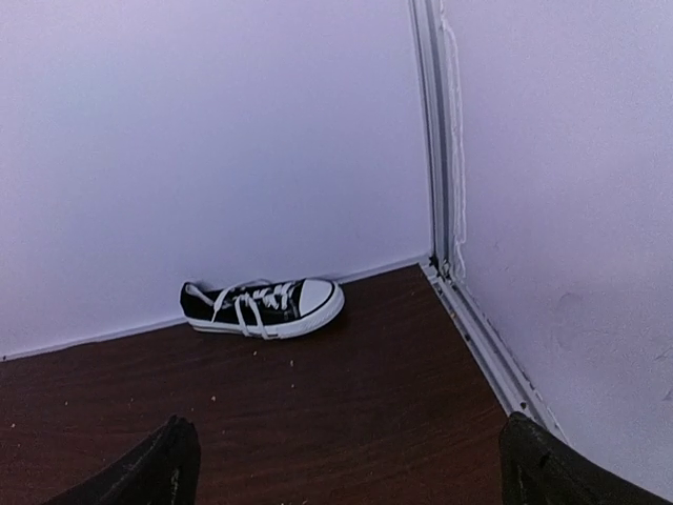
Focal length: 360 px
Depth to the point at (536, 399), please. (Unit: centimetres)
approximately 32.6cm
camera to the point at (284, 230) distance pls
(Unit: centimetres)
approximately 51.4cm
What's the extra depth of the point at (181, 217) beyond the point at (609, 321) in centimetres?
approximately 23.8cm
